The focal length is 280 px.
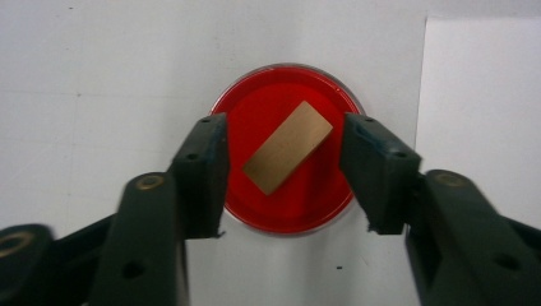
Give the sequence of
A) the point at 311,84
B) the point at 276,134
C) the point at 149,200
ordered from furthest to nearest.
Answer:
the point at 311,84
the point at 276,134
the point at 149,200

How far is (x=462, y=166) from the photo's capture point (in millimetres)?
124

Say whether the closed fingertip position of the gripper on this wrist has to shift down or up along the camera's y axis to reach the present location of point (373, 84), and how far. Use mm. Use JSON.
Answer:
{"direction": "up", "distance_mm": 28}

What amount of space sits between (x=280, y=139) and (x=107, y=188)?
0.116 metres

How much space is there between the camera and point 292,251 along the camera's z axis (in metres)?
0.138

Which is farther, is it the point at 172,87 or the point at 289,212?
the point at 172,87

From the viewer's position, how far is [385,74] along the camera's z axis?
5.16 inches

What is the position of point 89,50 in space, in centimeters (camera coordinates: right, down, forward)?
(-10.8, -6.1, 16.3)

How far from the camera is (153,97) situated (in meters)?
0.155

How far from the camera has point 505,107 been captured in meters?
0.121

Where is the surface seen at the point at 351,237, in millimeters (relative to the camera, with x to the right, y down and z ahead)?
(39, 41, 133)

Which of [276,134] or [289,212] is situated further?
[289,212]

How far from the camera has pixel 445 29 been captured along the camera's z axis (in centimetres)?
12.6

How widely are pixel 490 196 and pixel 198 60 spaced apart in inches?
6.14

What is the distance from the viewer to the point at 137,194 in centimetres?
6.7

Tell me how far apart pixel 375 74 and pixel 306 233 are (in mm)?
84

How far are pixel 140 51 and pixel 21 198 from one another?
0.120m

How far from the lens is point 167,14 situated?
15.4 centimetres

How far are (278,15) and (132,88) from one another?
0.299ft

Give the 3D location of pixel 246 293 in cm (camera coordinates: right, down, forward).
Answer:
(-1.2, 7.3, 14.2)

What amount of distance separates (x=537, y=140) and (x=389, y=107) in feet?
0.204

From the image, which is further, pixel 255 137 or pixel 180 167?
pixel 255 137

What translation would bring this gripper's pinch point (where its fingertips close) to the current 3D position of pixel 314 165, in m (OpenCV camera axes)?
(0.015, 0.010, 0.016)

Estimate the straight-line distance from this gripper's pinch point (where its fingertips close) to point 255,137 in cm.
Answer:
2.5

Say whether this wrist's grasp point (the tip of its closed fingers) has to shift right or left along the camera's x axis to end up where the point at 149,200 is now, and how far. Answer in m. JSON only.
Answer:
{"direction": "left", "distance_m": 0.033}

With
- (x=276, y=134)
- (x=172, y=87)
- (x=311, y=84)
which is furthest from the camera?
(x=172, y=87)

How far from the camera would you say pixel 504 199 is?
4.75 inches
